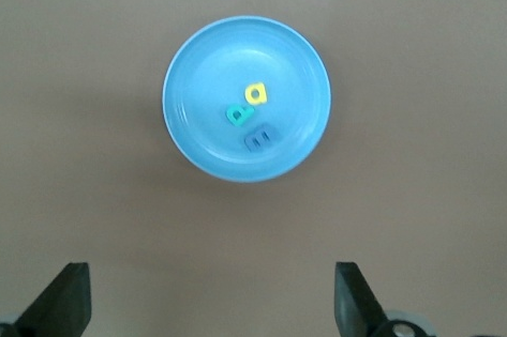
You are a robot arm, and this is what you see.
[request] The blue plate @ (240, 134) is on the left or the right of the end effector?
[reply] right
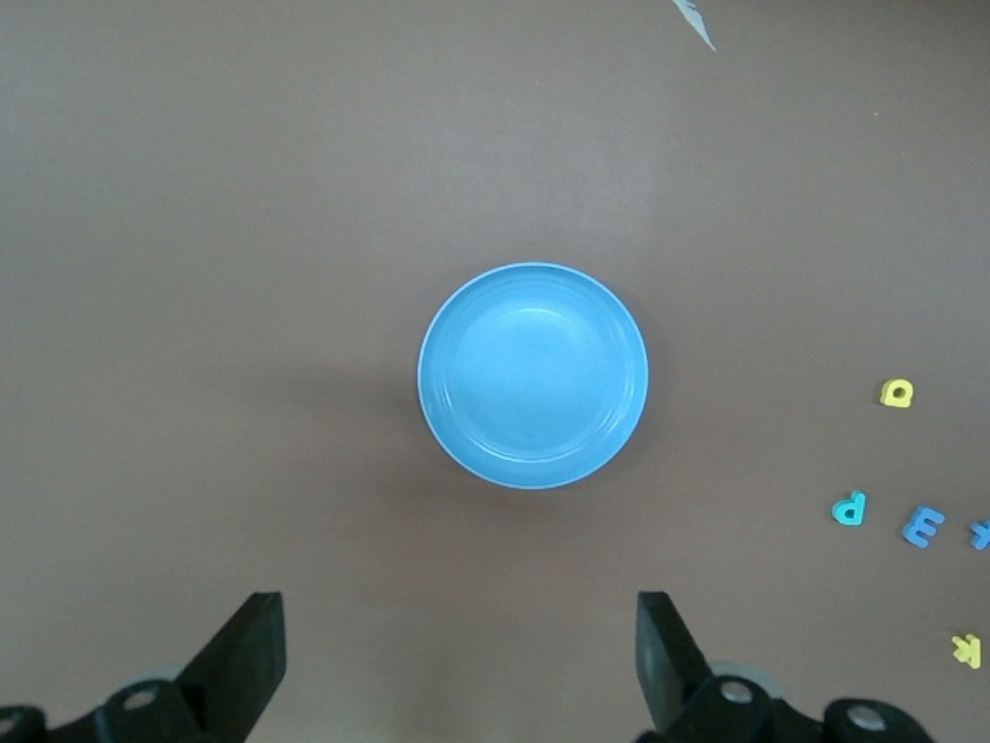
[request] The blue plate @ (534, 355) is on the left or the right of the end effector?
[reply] right
